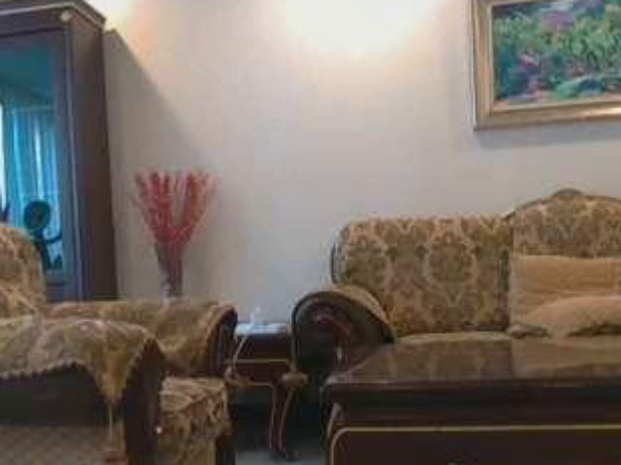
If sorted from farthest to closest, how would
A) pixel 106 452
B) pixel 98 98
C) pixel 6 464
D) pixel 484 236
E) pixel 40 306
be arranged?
pixel 98 98 → pixel 484 236 → pixel 40 306 → pixel 6 464 → pixel 106 452

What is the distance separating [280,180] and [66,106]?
1074 millimetres

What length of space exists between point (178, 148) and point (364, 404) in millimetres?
2560

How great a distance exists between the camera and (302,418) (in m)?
3.267

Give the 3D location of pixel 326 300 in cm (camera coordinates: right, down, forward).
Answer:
(5.7, 25.6, 292.4)

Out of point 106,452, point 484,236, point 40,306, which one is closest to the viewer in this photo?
point 106,452

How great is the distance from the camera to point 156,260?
156.44 inches

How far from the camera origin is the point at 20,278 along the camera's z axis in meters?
2.406

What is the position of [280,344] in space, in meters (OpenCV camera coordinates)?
(-0.116, 0.437, 3.033)

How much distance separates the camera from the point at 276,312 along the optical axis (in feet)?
12.641

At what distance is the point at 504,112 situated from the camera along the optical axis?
3.808m

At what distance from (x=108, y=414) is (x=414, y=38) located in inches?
112.00

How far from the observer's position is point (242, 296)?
12.658ft

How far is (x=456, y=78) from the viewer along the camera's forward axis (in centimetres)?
384.4

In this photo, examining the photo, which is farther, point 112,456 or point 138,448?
point 138,448

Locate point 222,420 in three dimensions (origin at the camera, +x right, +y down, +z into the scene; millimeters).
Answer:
(-249, 538, 2206)

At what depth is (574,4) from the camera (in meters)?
3.785

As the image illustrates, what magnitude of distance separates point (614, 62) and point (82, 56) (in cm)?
243.9

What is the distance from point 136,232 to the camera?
3983 millimetres

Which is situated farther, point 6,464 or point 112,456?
point 6,464

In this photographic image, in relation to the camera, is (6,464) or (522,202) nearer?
(6,464)

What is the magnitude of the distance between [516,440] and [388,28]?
2650 millimetres

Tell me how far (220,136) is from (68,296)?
3.572 ft
